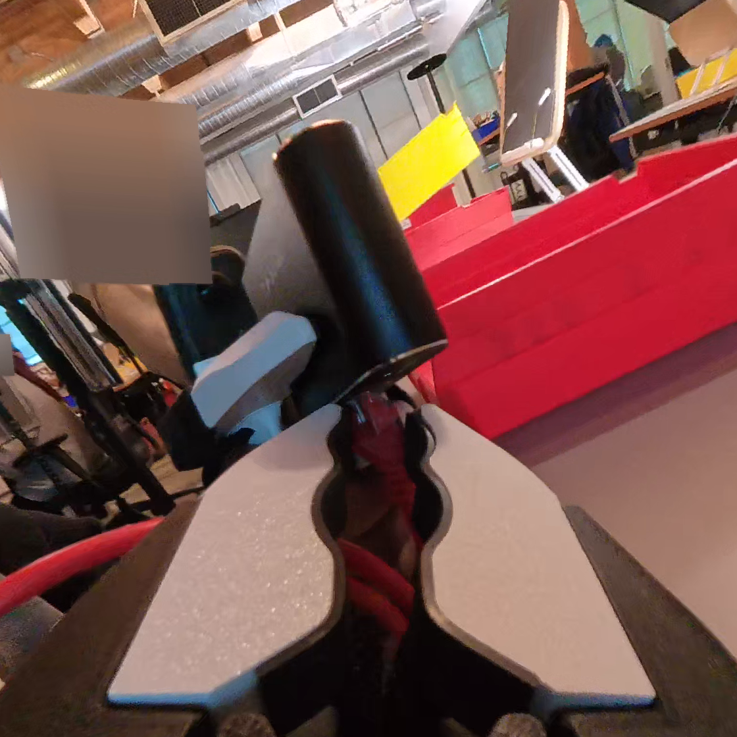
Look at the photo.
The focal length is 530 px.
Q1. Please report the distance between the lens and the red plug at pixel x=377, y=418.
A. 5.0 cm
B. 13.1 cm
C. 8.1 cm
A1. B

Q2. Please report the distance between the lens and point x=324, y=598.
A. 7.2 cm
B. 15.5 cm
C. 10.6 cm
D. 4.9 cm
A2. A

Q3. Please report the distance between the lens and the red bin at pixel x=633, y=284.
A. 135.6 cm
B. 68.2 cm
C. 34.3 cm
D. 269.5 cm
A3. C

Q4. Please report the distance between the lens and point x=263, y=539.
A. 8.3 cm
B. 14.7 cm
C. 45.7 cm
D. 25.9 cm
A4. A

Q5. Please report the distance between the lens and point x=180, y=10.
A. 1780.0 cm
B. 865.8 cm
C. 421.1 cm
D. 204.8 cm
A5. C

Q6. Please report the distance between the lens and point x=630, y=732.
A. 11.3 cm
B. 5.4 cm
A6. B

